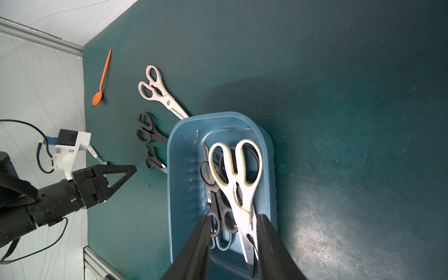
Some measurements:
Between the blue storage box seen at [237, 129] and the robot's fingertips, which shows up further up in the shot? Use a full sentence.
The blue storage box seen at [237, 129] is further up in the shot.

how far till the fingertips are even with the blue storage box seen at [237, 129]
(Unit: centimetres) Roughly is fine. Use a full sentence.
Projected onto the approach axis, the distance from the fingertips to the blue storage box seen at [237, 129] comes to 18 cm.

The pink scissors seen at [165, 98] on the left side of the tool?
Yes

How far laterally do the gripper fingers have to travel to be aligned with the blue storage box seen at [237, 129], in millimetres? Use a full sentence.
Relative to the jaws, the side-to-side position of the blue storage box seen at [237, 129] is 17 mm to the right.

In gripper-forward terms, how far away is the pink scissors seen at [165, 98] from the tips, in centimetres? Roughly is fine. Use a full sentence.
The pink scissors seen at [165, 98] lies ahead of the gripper tips, along the gripper axis, by 28 cm.

